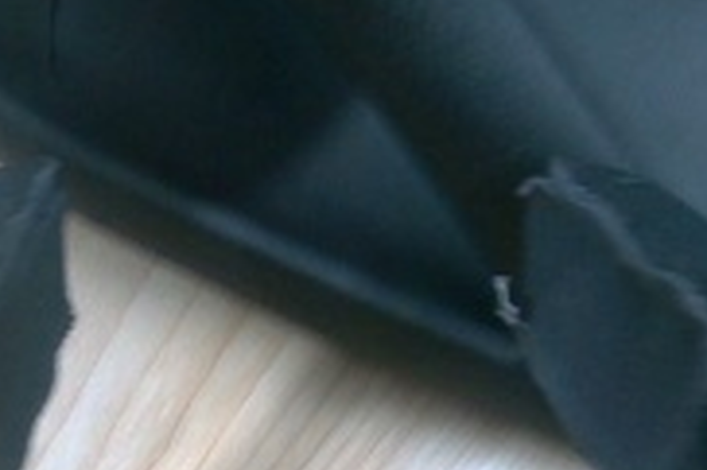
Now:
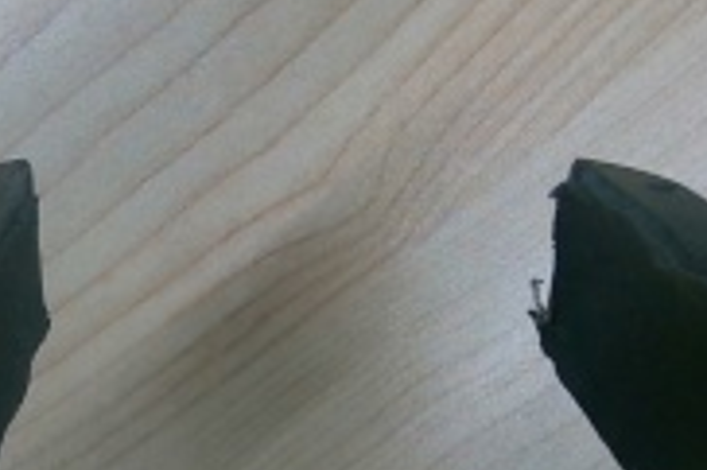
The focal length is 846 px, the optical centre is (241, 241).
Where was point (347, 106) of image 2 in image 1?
out of view
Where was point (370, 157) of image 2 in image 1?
out of view
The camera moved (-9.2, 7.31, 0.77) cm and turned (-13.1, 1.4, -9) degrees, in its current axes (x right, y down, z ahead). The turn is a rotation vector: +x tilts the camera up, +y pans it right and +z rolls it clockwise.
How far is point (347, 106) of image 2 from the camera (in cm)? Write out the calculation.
Same point in image 1: out of view, so can't triangulate
Depth by eye: about 14.8 cm
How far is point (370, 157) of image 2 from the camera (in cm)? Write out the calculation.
Same point in image 1: out of view, so can't triangulate
Depth by eye: about 14.8 cm
